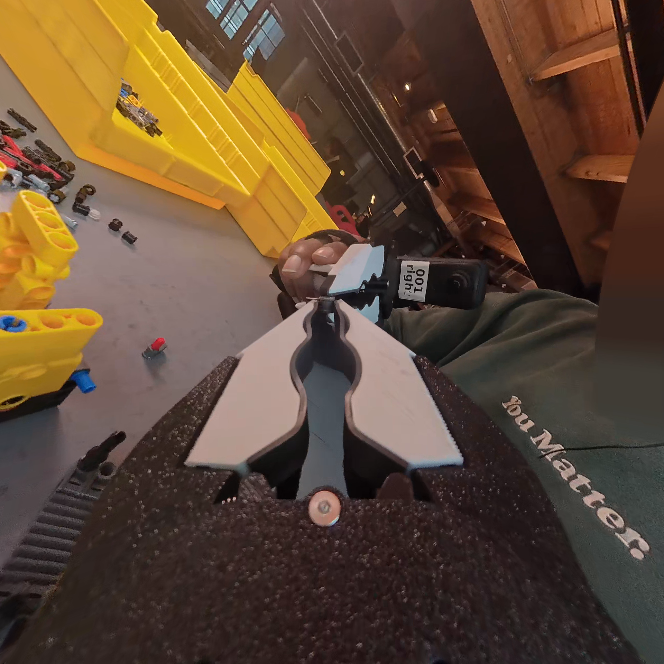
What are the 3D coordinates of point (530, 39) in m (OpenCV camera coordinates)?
(2.063, -3.037, 2.893)

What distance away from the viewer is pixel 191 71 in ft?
1.30

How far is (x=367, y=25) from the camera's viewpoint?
12.644ft

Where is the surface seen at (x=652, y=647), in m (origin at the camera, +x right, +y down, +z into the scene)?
(0.166, 0.163, 0.144)

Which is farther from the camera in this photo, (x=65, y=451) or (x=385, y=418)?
(x=65, y=451)

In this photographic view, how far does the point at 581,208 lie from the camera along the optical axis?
368.0 centimetres

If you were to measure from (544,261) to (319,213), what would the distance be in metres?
4.79

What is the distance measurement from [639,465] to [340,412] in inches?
9.66

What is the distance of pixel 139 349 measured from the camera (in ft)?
0.58

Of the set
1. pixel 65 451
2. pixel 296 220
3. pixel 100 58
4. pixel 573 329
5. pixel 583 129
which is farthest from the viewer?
pixel 583 129

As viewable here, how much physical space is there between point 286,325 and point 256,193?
14.93 inches

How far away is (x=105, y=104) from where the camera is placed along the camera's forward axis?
8.42 inches

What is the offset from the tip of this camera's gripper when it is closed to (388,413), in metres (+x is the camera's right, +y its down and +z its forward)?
(0.016, 0.037, -0.077)

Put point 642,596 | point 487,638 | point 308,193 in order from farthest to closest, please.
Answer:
1. point 308,193
2. point 642,596
3. point 487,638

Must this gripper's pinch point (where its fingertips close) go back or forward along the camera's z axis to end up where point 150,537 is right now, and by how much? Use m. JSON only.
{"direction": "back", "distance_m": 0.101}

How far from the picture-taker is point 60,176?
20.7 centimetres

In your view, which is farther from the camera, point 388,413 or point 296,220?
point 296,220

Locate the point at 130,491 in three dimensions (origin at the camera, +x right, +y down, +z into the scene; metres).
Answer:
(-0.042, 0.033, 0.058)

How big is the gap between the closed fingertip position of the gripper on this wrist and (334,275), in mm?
21

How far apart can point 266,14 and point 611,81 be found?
4086mm

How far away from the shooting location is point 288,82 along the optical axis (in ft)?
13.82

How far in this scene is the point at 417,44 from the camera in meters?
3.16

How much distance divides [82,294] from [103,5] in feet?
1.51

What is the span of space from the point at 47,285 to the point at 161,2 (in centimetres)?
110.6

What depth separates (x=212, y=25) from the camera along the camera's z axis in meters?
3.41

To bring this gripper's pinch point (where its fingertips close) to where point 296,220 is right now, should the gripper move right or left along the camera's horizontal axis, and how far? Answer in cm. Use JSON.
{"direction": "left", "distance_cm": 5.2}

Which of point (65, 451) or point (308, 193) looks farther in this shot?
point (308, 193)
